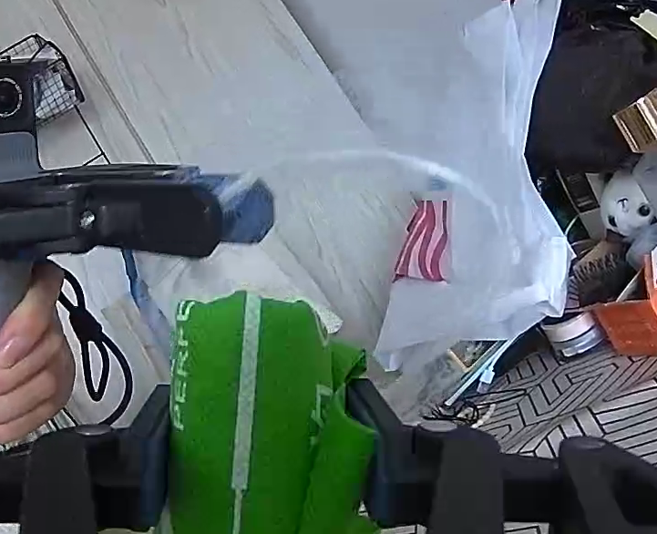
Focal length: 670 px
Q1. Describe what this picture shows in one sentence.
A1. Black gripper jaws hold a folded green fabric item with pale lettering above a cluttered floor, with a hand on a grey and black device at the left and a white plastic bag and assorted belongings at the right.

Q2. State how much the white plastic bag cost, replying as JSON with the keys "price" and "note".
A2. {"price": null, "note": "The photo can't show what the bag cost, so I can't tell."}

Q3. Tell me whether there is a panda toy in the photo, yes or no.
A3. Yes, a black-and-white panda face is visible on the right side.

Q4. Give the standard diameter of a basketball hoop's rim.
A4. 18 inches (about 46 cm).

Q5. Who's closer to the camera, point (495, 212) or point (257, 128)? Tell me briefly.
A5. Point (495, 212), it seems.

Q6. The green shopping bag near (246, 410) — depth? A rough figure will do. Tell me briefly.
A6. 114 millimeters, roughly.

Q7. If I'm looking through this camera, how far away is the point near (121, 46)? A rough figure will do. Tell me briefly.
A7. About 1161 millimeters.

